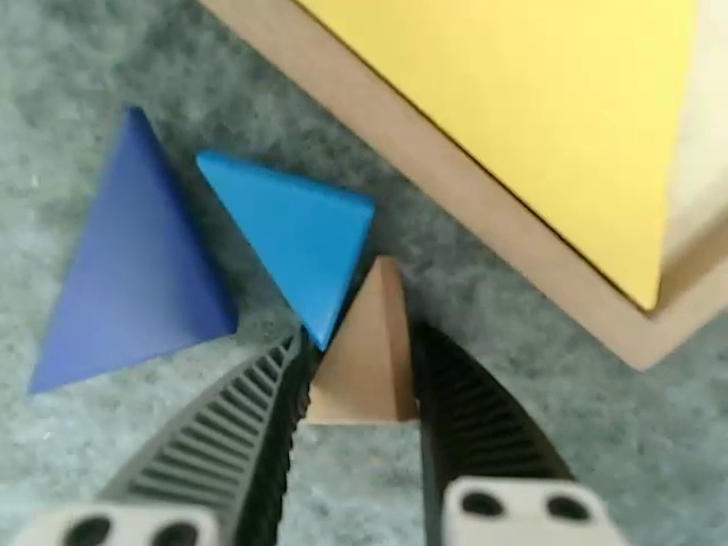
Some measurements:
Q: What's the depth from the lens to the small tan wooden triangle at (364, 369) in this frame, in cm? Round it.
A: 11 cm.
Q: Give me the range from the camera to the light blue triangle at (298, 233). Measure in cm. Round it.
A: 9 cm.
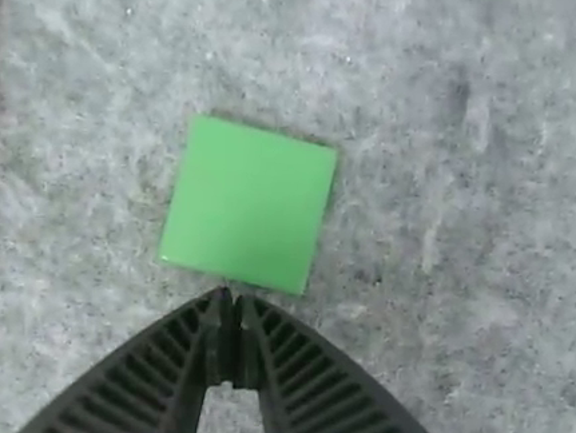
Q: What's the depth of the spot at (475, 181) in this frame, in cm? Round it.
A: 16 cm.
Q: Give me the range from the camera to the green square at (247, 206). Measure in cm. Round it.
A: 14 cm.
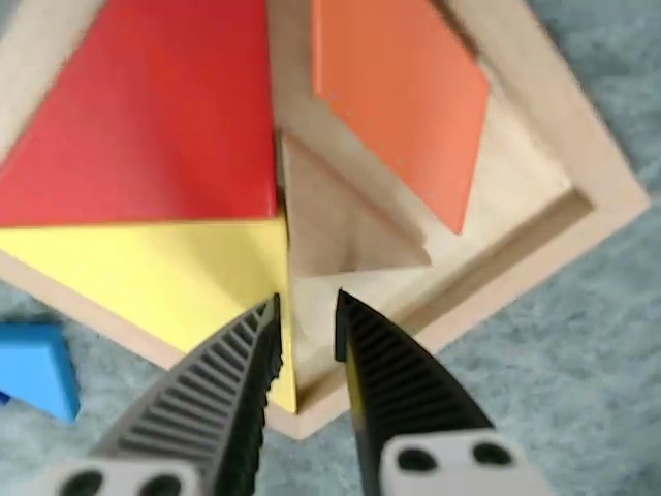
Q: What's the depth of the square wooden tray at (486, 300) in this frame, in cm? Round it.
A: 12 cm.
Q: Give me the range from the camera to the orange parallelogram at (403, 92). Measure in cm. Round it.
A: 9 cm.
